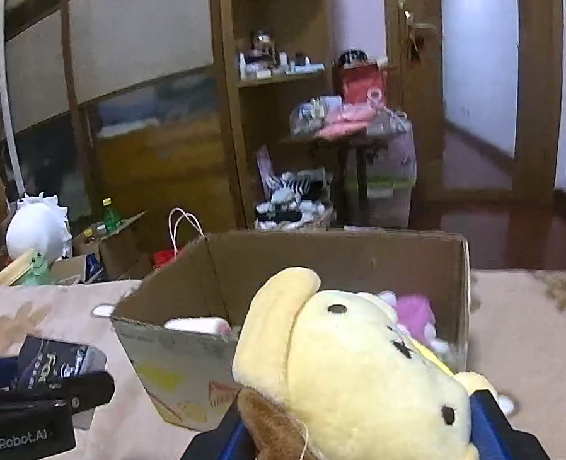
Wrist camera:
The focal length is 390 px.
Between the spot at (519,142) and the spot at (387,82), what's the distance in m?
Answer: 0.8
i need the depth for the spot at (103,65)
I need it in m.
Answer: 1.4
I want to know how far the spot at (323,10) is from the camera. I need it in m.
Answer: 1.4
How far off is the spot at (519,142) from whoever took this picture in m?
Answer: 1.7
I wonder if the spot at (149,168) is further away from the camera than the spot at (275,75). Answer yes or no.
Answer: yes
